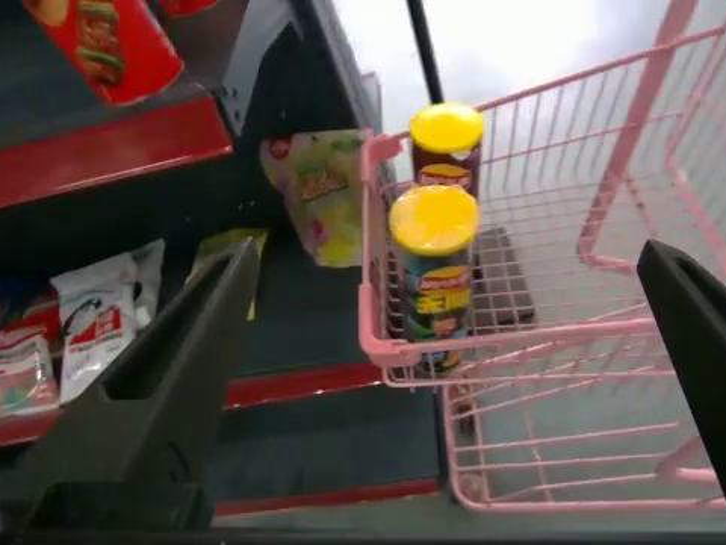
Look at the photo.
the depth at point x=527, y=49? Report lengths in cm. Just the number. 184.5
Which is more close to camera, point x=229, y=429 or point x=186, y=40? point x=186, y=40
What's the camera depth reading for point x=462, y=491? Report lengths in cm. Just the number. 91.9
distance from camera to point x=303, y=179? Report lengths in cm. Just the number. 71.5
